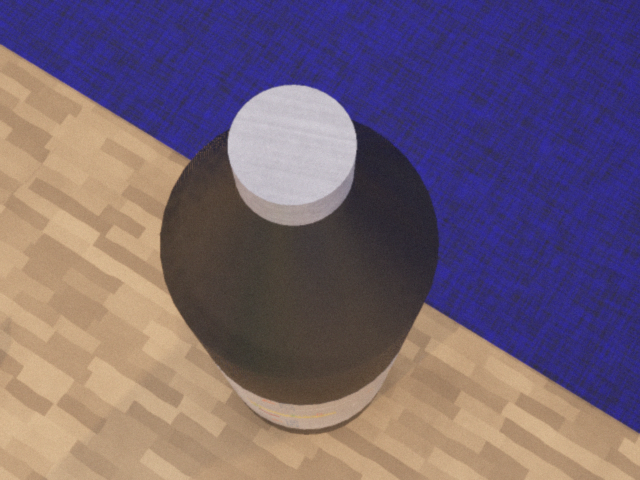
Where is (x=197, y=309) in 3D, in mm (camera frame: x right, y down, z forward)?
(-36, 21, 272)

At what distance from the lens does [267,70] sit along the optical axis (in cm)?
152.8

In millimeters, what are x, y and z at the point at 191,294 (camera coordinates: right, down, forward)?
(-38, 16, 272)

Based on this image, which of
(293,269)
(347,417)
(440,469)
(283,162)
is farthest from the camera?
(440,469)

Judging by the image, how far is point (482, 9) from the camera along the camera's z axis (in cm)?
156.0

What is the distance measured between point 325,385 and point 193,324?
0.05m

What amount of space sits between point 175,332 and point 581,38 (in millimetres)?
1219

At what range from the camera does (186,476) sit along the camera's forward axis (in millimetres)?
493

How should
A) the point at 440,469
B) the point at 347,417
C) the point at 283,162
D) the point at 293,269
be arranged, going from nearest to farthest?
1. the point at 283,162
2. the point at 293,269
3. the point at 347,417
4. the point at 440,469

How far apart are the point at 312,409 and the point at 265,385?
0.07 metres

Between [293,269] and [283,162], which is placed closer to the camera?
[283,162]

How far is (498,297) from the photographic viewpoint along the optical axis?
4.661 ft

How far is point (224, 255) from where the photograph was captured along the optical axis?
0.818ft

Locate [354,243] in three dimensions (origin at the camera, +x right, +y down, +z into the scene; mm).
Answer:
(9, 1, 243)

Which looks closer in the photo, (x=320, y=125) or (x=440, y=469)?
(x=320, y=125)

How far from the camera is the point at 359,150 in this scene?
0.25m

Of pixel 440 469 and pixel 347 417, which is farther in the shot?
pixel 440 469

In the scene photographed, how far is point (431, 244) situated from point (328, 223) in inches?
2.44

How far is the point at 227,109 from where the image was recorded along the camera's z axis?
1508 mm

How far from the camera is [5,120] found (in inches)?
21.69

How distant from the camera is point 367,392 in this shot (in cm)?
38.6

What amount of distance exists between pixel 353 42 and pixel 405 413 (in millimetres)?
1124
